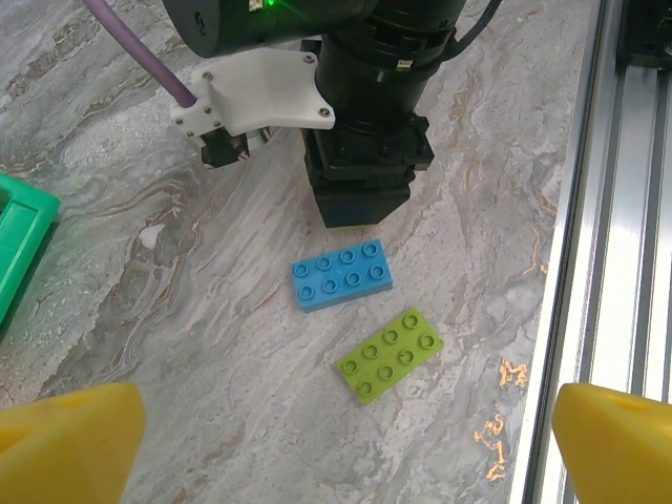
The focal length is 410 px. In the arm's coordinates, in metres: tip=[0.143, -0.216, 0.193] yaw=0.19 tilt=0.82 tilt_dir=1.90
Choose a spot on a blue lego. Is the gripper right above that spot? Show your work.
Blue lego: pixel (343, 275)
Where the gripper would land: (391, 410)
Error right in the picture: about -0.027 m
Error up in the picture: about 0.085 m
Picture right, in the arm's axes = (cos(yaw), sin(yaw)) = (cos(0.19), sin(0.19)) = (0.982, 0.189)
Picture up, in the arm's axes = (-sin(yaw), cos(yaw)) = (-0.189, 0.982)
Move = error right * picture right + error up * picture up = -0.027 * (0.982, 0.189) + 0.085 * (-0.189, 0.982) = (-0.043, 0.078) m
Target = tip + move = (0.143, -0.216) + (-0.043, 0.078) = (0.100, -0.138) m
Length of the move = sqrt((-0.043)^2 + 0.078^2) = 0.089 m
Lined up (within 0.02 m)? 0.089 >= 0.02, so no
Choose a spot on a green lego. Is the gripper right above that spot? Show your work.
Green lego: pixel (391, 354)
Where the gripper would land: (391, 410)
Error right in the picture: about 0.002 m
Error up in the picture: about 0.034 m
Picture right, in the arm's axes = (cos(yaw), sin(yaw)) = (cos(0.19), sin(0.19)) = (0.982, 0.189)
Picture up, in the arm's axes = (-sin(yaw), cos(yaw)) = (-0.189, 0.982)
Move = error right * picture right + error up * picture up = 0.002 * (0.982, 0.189) + 0.034 * (-0.189, 0.982) = (-0.004, 0.034) m
Target = tip + move = (0.143, -0.216) + (-0.004, 0.034) = (0.139, -0.182) m
Length of the move = sqrt((-0.004)^2 + 0.034^2) = 0.034 m
Lined up (within 0.02 m)? 0.034 >= 0.02, so no
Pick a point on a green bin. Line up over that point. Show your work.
Green bin: pixel (21, 232)
Where the gripper would land: (391, 410)
Error right in the picture: about -0.261 m
Error up in the picture: about 0.120 m
Picture right, in the arm's axes = (cos(yaw), sin(yaw)) = (cos(0.19), sin(0.19)) = (0.982, 0.189)
Picture up, in the arm's axes = (-sin(yaw), cos(yaw)) = (-0.189, 0.982)
Move = error right * picture right + error up * picture up = -0.261 * (0.982, 0.189) + 0.120 * (-0.189, 0.982) = (-0.279, 0.069) m
Target = tip + move = (0.143, -0.216) + (-0.279, 0.069) = (-0.136, -0.147) m
Length of the move = sqrt((-0.279)^2 + 0.069^2) = 0.287 m
Lined up before moving (within 0.02 m)? 0.287 >= 0.02, so no
